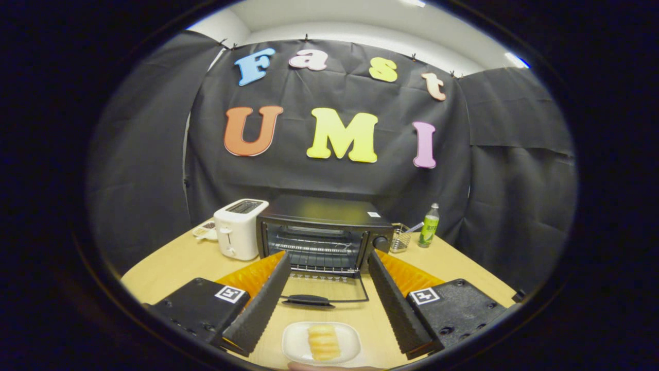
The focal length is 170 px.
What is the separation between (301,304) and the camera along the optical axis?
273 mm

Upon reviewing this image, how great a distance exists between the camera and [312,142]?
76.9 cm

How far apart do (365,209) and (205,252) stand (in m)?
0.54

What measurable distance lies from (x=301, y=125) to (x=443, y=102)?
975 millimetres

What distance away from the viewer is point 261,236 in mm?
357

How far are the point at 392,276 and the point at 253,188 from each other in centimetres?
77.3

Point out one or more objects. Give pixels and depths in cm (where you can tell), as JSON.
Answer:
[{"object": "yellow pastry", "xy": [323, 341]}, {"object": "wire rack", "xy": [319, 253]}, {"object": "wire cup", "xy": [401, 238]}, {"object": "small dish", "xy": [206, 231], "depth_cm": 48.9}, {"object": "small white plate", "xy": [297, 344]}, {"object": "green bottle", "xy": [429, 225], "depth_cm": 55.6}]

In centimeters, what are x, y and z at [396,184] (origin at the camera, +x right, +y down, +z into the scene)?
(31.7, -4.8, 81.1)

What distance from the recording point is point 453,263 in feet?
1.40

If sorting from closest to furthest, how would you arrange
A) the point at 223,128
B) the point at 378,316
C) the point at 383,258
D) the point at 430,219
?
the point at 383,258, the point at 378,316, the point at 430,219, the point at 223,128

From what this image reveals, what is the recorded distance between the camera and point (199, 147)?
65.5 centimetres

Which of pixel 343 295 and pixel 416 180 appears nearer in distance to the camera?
pixel 343 295

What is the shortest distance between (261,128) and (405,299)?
2.868 feet

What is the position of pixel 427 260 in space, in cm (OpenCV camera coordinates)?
(32.2, 26.9, 46.6)

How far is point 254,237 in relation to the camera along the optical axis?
411 millimetres

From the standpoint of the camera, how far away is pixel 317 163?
2.545 ft

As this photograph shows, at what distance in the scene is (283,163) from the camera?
0.75 meters

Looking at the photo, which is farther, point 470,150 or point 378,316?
point 470,150
